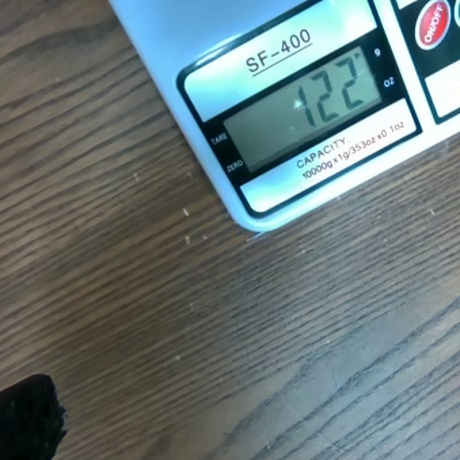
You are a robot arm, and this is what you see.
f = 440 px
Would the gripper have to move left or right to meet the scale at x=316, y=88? Right
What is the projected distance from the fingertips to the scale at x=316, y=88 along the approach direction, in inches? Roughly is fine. ~3 inches
